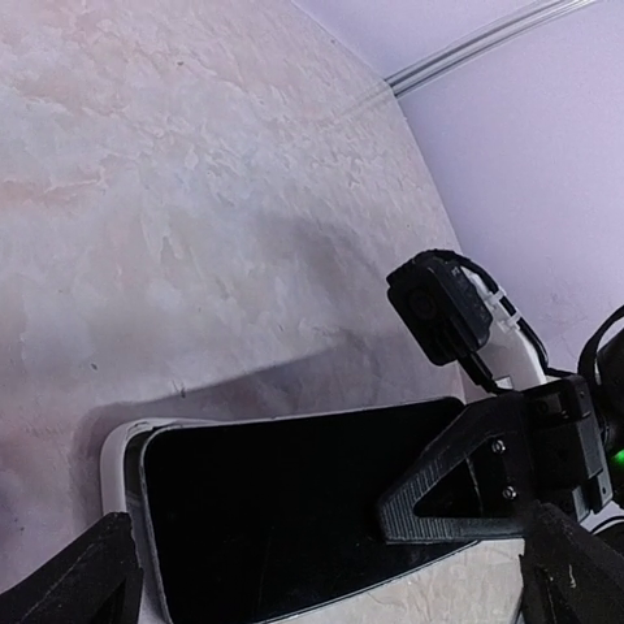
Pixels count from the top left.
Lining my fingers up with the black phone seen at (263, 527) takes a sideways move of 2 cm to the left.
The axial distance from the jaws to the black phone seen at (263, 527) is 3 cm.
